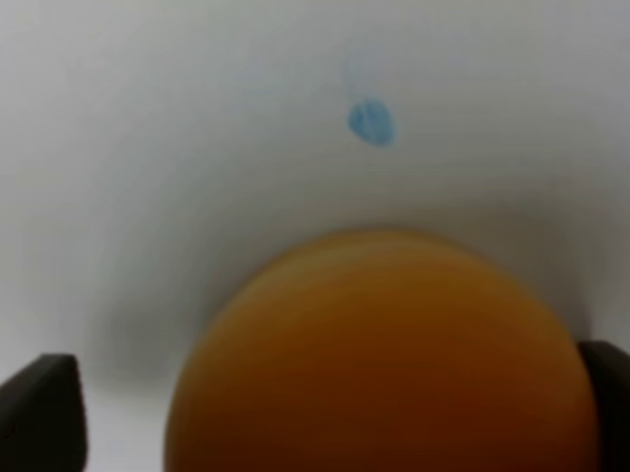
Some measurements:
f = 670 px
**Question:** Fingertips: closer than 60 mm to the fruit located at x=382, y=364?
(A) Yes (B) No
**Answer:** (A)

